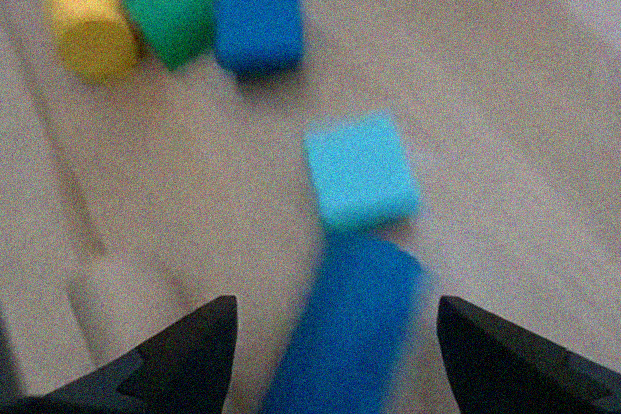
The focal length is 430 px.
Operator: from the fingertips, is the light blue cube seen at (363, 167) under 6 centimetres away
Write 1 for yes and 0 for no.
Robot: 1
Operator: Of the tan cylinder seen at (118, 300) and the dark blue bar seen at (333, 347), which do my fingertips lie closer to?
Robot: The dark blue bar.
